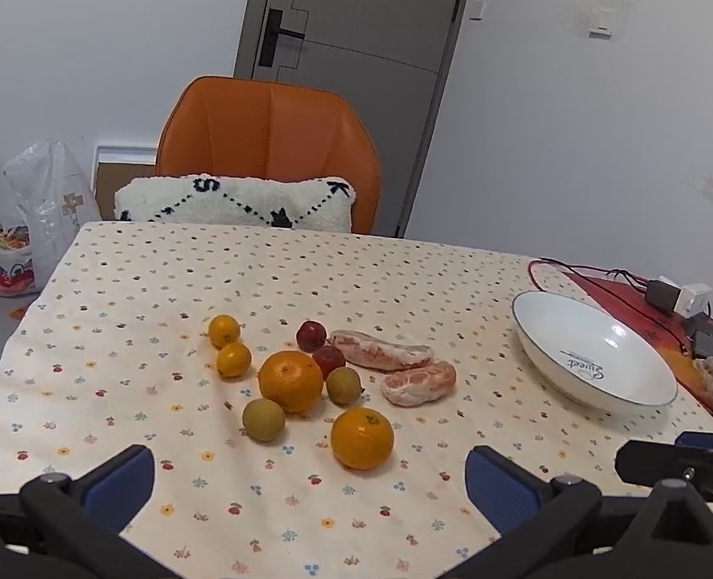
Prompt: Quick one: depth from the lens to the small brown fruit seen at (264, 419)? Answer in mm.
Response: 285 mm

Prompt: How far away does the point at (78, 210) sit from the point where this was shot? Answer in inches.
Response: 59.3 in

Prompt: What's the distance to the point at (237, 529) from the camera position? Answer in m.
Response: 0.224 m

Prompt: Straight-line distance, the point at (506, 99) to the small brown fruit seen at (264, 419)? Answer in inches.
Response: 66.0 in

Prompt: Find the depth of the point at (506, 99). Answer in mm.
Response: 1636 mm

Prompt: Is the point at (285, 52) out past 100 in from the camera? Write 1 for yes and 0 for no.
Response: 0

